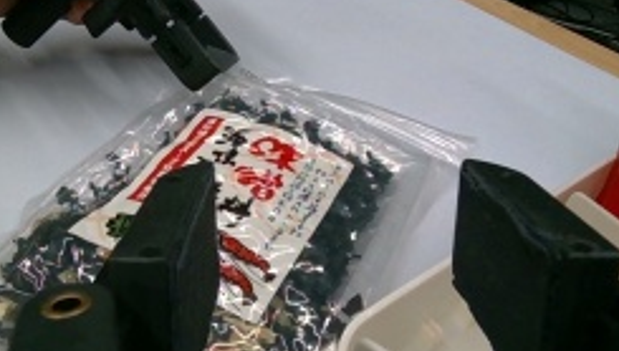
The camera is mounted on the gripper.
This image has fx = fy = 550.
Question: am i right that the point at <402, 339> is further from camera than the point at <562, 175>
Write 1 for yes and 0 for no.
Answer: 0

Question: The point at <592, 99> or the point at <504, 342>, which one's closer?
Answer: The point at <504, 342>.

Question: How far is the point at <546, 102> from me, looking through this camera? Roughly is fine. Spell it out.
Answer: Four hundred two millimetres.

